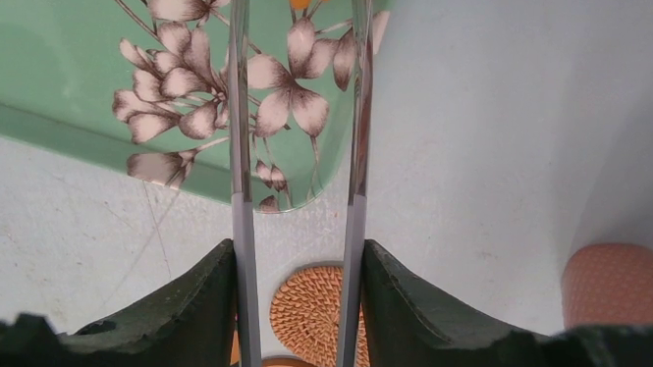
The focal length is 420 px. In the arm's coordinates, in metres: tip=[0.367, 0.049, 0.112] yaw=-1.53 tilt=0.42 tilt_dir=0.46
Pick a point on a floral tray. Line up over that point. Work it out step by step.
Floral tray: pixel (61, 53)
Going straight down, the gripper lands at: (332, 141)
Gap right in the picture ~ -0.154 m
Gap up in the picture ~ 0.046 m
Picture right, in the arm's axes = (cos(yaw), sin(yaw)) = (cos(-1.53), sin(-1.53)) = (0.041, -0.999)
Picture up, in the arm's axes = (-sin(yaw), cos(yaw)) = (0.999, 0.041)
Move = gap right * picture right + gap up * picture up = -0.154 * (0.041, -0.999) + 0.046 * (0.999, 0.041) = (0.040, 0.156) m
Goal = tip + move = (0.367, 0.049) + (0.040, 0.156) = (0.407, 0.205) m
Distance to move = sqrt(0.040**2 + 0.156**2) = 0.161 m
Lined up already (within 0.02 m)? 0.161 >= 0.02, so no
